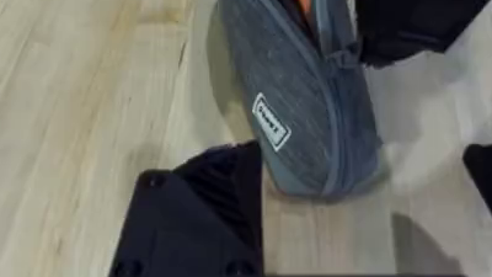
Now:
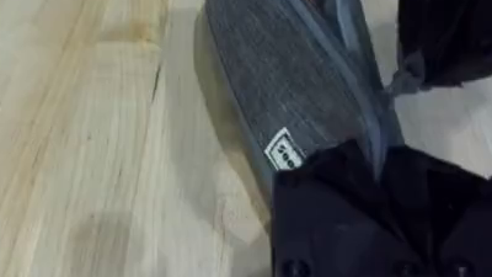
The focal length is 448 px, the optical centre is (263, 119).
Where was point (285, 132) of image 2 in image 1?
[261, 96]
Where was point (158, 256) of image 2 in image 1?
hidden
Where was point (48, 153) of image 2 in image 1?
[100, 110]
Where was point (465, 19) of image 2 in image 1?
[378, 9]
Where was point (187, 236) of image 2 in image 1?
hidden
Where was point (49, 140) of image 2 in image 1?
[101, 101]
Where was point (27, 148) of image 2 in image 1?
[86, 106]
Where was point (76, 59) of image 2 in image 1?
[122, 39]
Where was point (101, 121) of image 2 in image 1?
[139, 86]
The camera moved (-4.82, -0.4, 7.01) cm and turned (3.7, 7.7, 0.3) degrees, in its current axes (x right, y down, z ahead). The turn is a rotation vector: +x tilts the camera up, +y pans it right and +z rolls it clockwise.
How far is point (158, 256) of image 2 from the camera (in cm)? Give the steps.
Same point in image 1: hidden, so can't triangulate
Estimated depth ≈ 23.8 cm
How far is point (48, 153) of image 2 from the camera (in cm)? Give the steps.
Same point in image 1: (100, 110)
Lens distortion: small
Corrected for the turn = (100, 110) rotated by (-3.7, -7.7, -0.3) degrees = (28, 140)
Shift in x = 28 − 48 = -20 px
Pixels from centre = 28 − 263 = -235 px
Depth = (focal length × move right − pixels from centre × move ahead) / shift = (448 × (-4.82) − (-235) × 7.01) / (-20) = (-2159.36 − (-1647.35)) / (-20) = -512.01 / (-20) = 25.6 cm
